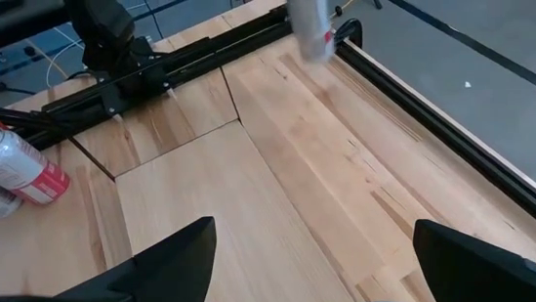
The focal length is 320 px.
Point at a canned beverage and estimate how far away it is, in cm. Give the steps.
Pixel: (10, 161)
Endpoints: (5, 187), (29, 145)
Apparent size = √((29 − 5)² + (187 − 145)²) = 48 px
Actual size ≈ 6.6 cm
Distance = focal length × actual size ÷ apparent size = 320 × 6.6 ÷ 48 = 44.0 cm
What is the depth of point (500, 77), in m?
1.705
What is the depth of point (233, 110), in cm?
56.1
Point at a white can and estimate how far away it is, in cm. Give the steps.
Pixel: (309, 20)
Endpoints: (294, 33), (330, 26)
Apparent size = √((330 − 294)² + (33 − 26)²) = 37 px
Actual size ≈ 5.3 cm
Distance = focal length × actual size ÷ apparent size = 320 × 5.3 ÷ 37 = 45.8 cm
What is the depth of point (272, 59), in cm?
63.0
